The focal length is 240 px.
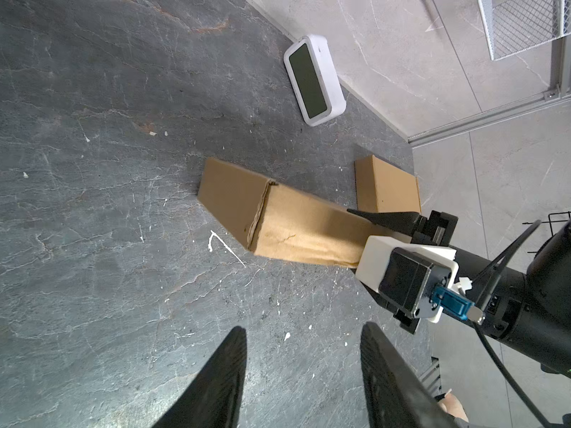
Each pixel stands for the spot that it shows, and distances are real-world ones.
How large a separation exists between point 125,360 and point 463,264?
32.3 centimetres

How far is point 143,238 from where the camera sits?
0.892 feet

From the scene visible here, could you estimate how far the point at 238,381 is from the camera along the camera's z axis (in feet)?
0.302

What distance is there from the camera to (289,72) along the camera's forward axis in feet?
1.434

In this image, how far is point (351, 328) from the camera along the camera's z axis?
0.492 metres

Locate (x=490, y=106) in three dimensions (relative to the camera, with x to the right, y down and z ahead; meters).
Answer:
(0.647, -0.318, 0.690)

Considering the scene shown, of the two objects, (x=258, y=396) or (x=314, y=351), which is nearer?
(x=258, y=396)

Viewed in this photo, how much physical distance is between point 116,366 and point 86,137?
8.19 inches

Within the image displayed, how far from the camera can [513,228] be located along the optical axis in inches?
26.58

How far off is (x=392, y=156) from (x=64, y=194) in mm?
749

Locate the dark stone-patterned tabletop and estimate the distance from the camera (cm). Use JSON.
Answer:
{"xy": [73, 259], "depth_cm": 23.5}

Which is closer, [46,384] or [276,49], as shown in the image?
[46,384]

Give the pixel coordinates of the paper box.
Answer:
(296, 225)

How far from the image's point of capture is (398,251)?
0.143 meters

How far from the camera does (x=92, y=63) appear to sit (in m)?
0.256

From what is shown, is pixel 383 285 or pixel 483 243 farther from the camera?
pixel 483 243

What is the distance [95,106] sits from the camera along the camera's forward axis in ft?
0.837

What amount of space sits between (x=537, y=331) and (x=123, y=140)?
1.317 ft

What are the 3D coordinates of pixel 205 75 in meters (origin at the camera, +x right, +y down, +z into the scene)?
(-0.110, -0.181, 0.337)
